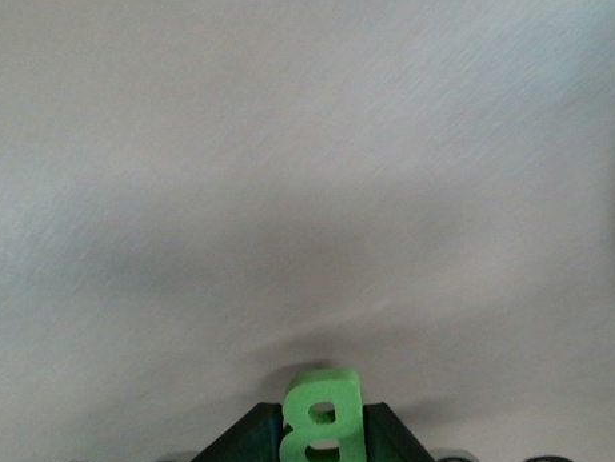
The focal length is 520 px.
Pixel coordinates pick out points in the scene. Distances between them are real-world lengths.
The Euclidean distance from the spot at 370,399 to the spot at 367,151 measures 3.1 inches.
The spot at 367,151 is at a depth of 6.2 inches.
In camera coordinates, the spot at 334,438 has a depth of 5.6 inches.
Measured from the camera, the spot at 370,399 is 6.6 inches away.
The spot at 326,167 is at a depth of 6.2 inches.
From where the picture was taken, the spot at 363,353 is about 6.5 inches away.
